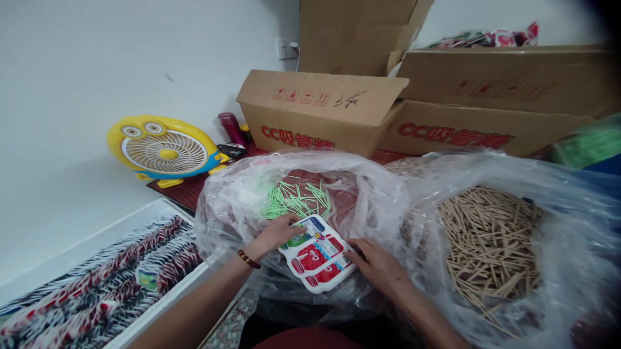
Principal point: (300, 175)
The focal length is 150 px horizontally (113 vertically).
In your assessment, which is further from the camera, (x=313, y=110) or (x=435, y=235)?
(x=313, y=110)

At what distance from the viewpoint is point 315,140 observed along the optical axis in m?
0.465

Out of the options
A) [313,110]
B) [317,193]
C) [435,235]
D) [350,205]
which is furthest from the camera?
[317,193]

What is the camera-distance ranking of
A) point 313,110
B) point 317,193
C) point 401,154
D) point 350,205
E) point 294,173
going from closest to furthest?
point 313,110 → point 350,205 → point 317,193 → point 294,173 → point 401,154

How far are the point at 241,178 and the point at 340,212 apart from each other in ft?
0.992

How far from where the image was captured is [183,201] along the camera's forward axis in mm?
488

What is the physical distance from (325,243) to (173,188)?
0.566 metres

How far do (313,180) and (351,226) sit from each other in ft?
0.752

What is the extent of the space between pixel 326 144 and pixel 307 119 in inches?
4.17

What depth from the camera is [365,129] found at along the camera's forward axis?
35.8 cm

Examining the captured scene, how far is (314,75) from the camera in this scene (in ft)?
1.322

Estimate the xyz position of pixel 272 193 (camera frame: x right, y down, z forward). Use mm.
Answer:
(-90, 77, 496)

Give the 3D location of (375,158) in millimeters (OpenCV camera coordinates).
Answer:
(324, -99, 659)

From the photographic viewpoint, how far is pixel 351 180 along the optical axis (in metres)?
0.465

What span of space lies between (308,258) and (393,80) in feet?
1.764

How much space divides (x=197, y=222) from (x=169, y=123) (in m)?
0.355

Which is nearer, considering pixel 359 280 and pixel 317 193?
pixel 359 280

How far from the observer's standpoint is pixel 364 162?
36.2 cm

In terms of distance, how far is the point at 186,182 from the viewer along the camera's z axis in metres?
0.558

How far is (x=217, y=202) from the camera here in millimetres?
393

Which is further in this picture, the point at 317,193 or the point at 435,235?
the point at 317,193

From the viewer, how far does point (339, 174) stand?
1.501 ft

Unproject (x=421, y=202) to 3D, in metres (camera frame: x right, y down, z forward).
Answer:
(0.273, 0.080, 0.346)
